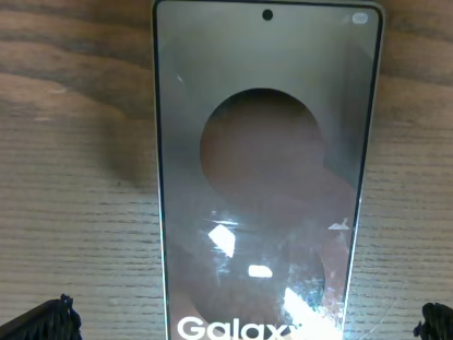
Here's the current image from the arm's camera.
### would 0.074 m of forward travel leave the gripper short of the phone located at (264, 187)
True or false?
false

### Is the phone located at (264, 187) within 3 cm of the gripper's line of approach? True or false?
true

